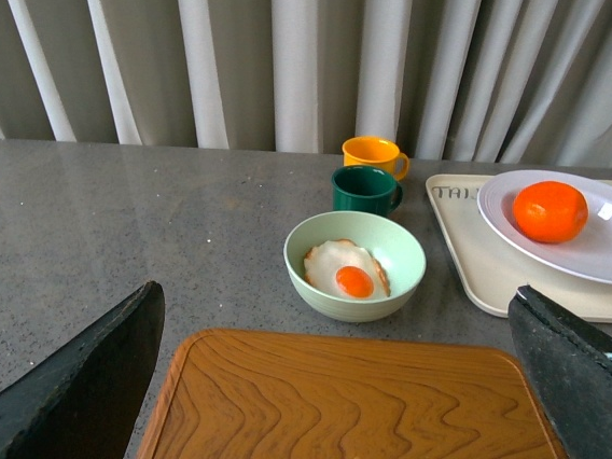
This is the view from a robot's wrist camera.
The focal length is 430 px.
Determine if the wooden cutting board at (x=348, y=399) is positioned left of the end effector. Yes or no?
no
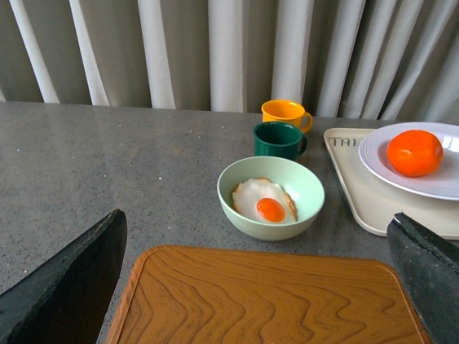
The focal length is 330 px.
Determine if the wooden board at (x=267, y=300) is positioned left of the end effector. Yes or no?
no
